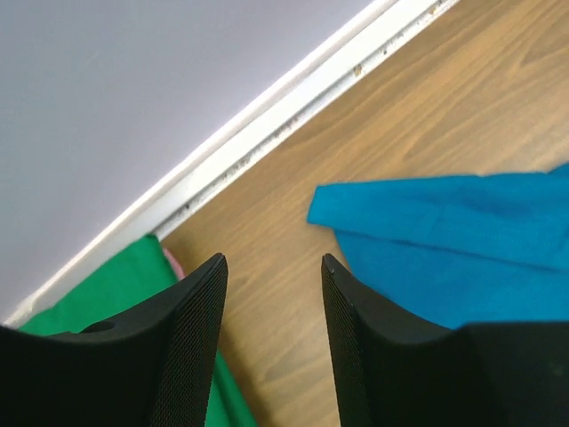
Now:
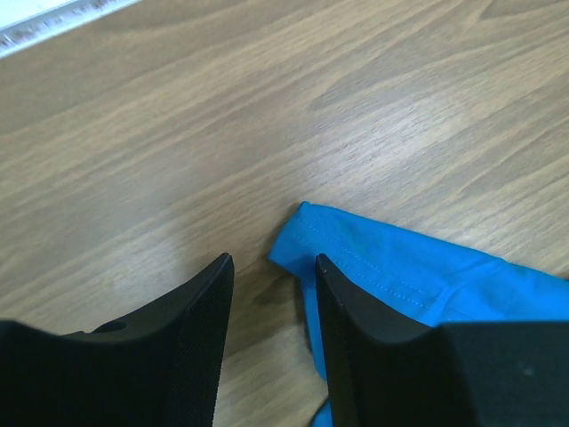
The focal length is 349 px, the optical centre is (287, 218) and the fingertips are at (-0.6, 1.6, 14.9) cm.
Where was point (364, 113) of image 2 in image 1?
[441, 153]
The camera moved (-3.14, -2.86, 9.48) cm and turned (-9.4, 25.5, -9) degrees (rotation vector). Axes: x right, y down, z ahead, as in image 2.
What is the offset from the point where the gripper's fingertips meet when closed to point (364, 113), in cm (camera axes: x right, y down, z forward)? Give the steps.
Same point in image 1: (441, 153)
Lens distortion: small
With the camera's turn undone = (441, 153) rotated by (9.4, -25.5, 9) degrees = (292, 112)
Disparity in x = 292 - 364 = -72 px
Pixels from centre = 292 - 287 = 5 px
Depth = (focal length · move right - pixels from centre · move ahead) / disparity = (349 · (-3.14) - 5 · 9.48) / (-72) = (-1095.86 - 47.4) / (-72) = -1143.26 / (-72) = 15.9 cm
Right of the camera = (x - centre x) · depth / focal length = (364 - 287) · 15.9 / 349 = 3.5 cm
Down from the camera = (y - centre y) · depth / focal length = (113 - 218) · 15.9 / 349 = -4.8 cm
Offset = (right, down, depth) - fingertips = (3.5, -4.8, 15.9) - (-0.6, 1.6, 14.9) = (4.1, -6.4, 1.0) cm
Between the fingers? no
